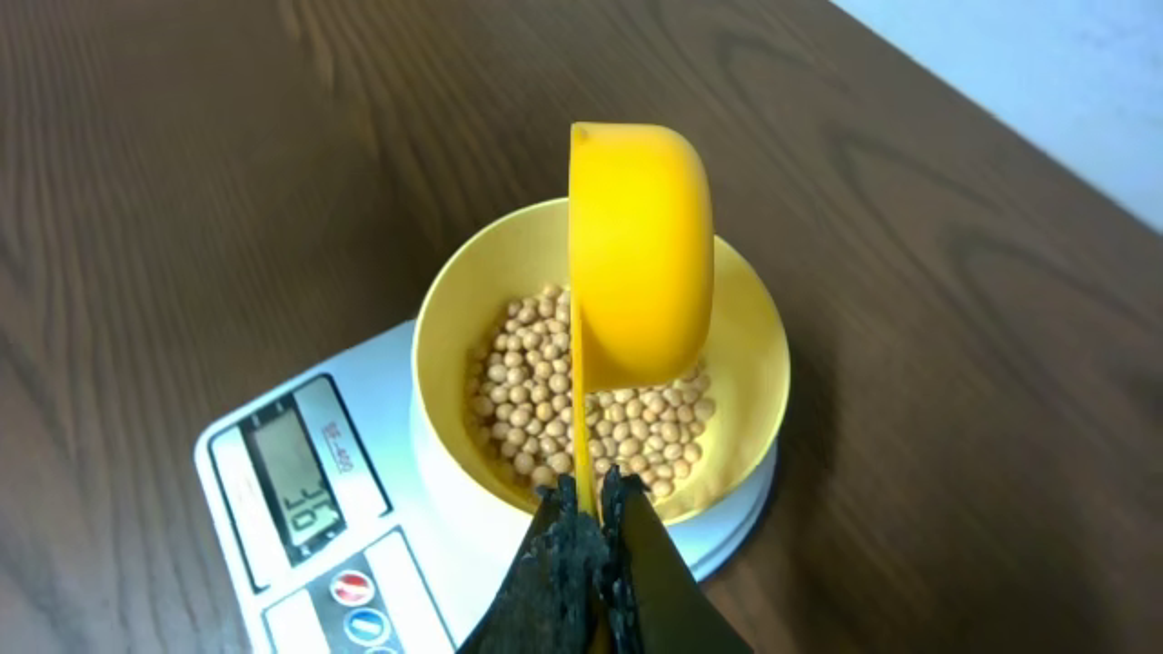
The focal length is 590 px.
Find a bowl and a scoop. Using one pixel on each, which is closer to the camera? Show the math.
Bowl: at (755, 364), depth ≈ 19.8 cm
Scoop: at (647, 255), depth ≈ 11.1 cm
Compare the depths: 11.1 < 19.8
Answer: scoop
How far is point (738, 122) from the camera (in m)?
0.365
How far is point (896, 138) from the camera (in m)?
0.363
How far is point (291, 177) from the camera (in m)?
0.330
